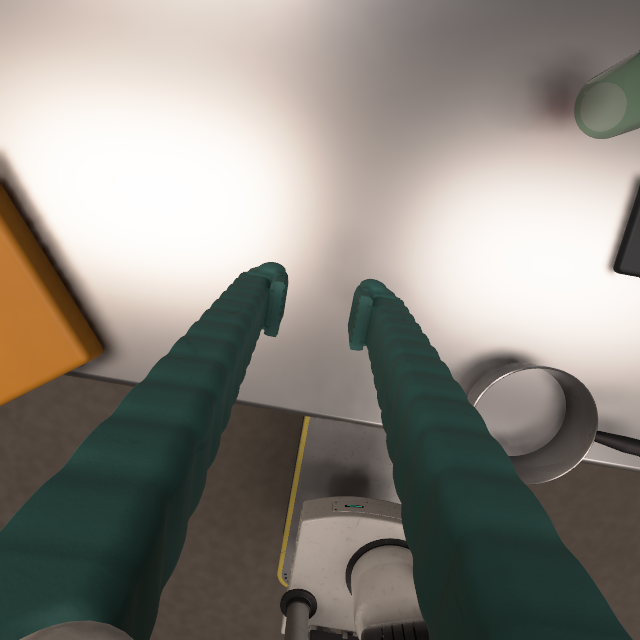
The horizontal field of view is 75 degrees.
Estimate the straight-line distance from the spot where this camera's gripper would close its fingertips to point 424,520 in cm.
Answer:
21.2

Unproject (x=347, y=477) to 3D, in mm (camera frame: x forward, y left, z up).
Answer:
(1268, -84, -480)

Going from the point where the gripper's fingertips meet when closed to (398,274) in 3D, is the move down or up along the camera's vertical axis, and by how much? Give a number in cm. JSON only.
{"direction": "up", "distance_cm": 5.1}

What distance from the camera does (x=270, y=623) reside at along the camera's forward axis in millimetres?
1733

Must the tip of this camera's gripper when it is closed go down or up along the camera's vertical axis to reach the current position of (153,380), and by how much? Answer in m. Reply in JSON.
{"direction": "down", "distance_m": 0.028}

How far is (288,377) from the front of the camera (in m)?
0.602

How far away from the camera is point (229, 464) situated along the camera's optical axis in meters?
1.581

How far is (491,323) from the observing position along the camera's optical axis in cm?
57.7

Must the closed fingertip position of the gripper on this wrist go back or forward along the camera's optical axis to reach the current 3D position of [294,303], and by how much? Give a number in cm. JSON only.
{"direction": "forward", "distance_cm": 27.5}

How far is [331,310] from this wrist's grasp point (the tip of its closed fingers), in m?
0.277

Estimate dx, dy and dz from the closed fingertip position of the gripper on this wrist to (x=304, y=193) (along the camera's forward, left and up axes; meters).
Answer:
(0.244, 0.019, 0.155)

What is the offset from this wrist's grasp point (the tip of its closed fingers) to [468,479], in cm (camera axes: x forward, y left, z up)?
(-20.9, -3.5, -4.7)

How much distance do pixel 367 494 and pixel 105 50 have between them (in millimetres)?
1229

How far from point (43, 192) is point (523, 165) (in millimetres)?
630

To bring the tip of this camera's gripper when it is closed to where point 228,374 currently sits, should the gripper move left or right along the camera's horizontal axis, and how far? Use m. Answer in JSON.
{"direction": "left", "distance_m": 0.029}

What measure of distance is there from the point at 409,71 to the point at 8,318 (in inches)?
23.60

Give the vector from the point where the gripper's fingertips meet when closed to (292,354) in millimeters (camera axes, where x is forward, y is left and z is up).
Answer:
(291, 38, -60)

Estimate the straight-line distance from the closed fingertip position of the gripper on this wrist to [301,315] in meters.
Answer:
0.280

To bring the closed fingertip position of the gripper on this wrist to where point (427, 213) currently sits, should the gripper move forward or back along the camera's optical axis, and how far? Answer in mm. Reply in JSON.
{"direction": "forward", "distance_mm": 245}

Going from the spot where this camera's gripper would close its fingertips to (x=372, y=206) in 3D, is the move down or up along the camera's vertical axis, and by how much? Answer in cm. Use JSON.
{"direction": "up", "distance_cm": 13.9}
